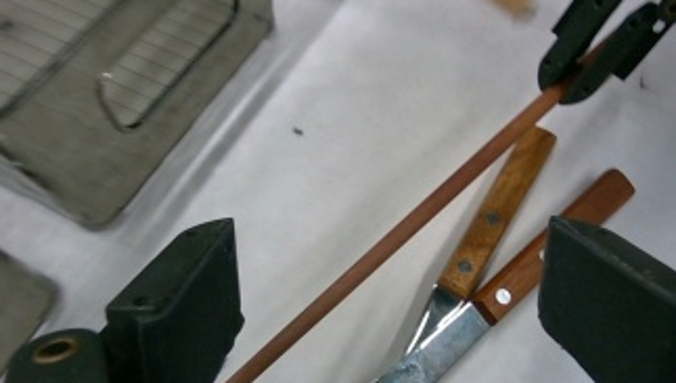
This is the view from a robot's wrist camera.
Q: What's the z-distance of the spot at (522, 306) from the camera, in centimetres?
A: 18.2 cm
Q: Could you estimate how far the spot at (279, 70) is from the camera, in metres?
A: 0.247 m
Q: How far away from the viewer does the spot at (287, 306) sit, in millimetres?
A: 183 mm
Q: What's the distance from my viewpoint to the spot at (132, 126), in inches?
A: 7.3 in
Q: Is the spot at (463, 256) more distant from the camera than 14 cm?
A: yes
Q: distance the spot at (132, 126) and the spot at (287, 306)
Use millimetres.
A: 95 mm
